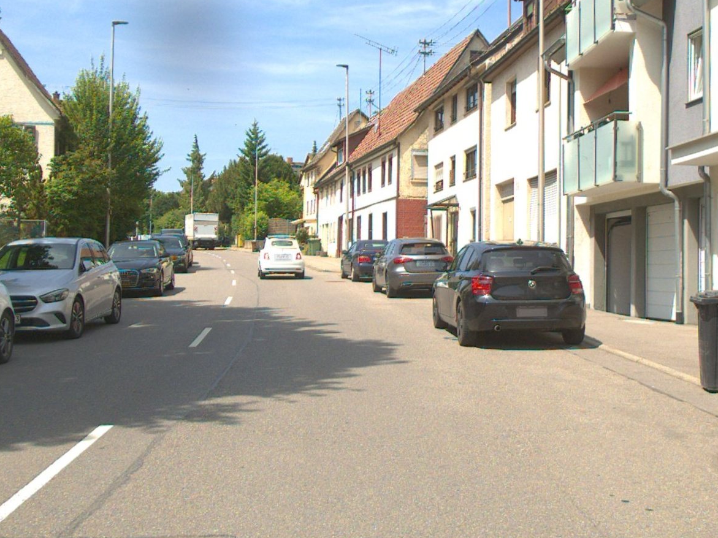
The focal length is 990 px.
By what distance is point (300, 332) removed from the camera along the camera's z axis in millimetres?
16214

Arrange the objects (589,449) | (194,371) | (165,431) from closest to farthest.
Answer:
(589,449) < (165,431) < (194,371)

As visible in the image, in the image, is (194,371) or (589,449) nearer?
(589,449)

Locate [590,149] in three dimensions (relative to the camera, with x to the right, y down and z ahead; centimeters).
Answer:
(478, -236, 2037)

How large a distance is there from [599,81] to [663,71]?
11.4 feet

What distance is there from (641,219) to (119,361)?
12.2 metres

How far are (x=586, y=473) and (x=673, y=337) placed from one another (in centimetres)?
895

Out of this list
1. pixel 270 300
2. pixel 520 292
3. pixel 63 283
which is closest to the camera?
pixel 520 292

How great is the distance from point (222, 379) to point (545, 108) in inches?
674

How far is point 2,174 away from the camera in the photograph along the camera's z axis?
3262cm

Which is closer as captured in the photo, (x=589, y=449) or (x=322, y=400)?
(x=589, y=449)

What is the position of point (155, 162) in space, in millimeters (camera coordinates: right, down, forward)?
(-8943, -4451, 43504)

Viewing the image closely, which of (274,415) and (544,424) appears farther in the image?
(274,415)

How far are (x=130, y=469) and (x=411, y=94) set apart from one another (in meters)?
46.8

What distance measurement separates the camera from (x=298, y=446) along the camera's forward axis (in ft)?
24.4

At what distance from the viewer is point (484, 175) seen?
33586mm

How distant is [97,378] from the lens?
11062 mm

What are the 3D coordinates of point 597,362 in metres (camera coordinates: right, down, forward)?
(2.91, 1.09, 12.06)

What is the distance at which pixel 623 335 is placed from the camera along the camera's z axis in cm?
1506

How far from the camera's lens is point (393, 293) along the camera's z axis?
2459cm

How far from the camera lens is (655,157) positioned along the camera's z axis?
1873 centimetres

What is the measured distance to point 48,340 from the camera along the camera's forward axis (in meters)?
15.5

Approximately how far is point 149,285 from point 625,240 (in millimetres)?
12273
